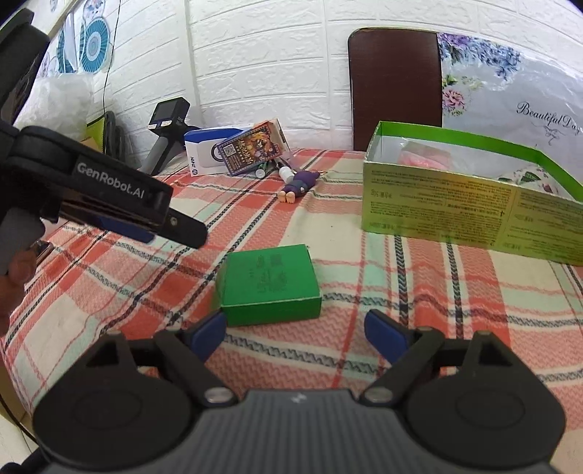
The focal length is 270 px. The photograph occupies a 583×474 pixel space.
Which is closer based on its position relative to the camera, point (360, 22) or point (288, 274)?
point (288, 274)

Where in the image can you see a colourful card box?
[251, 146]

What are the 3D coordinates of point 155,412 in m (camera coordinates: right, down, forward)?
(-0.031, 0.035, 0.045)

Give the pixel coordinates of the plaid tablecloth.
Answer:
(419, 302)

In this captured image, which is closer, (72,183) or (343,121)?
(72,183)

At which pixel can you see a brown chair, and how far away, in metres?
(395,87), 0.395 metres

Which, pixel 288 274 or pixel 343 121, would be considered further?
pixel 343 121

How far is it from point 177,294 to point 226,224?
105 millimetres

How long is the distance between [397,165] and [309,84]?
0.373 metres

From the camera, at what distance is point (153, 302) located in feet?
0.627

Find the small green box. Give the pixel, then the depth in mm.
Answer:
(269, 284), 167 mm

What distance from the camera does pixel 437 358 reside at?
3.12 inches

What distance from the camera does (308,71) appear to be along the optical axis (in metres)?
0.445

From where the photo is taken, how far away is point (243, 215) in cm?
29.4

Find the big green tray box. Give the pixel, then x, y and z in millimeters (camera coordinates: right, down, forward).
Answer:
(470, 218), at (148, -29, 199)

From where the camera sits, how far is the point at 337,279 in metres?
0.195

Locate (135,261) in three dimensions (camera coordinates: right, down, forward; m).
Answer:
(-0.164, 0.009, 0.239)

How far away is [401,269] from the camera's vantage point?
0.646ft

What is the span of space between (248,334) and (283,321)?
0.079 feet

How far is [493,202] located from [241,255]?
0.210 meters

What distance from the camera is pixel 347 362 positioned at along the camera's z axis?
139 millimetres

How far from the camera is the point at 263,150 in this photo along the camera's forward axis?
1.266 feet
